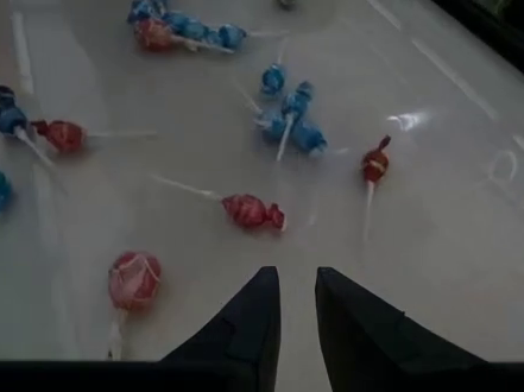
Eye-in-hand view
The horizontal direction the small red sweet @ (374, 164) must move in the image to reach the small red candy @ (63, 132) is left.
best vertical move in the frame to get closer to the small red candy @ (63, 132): up
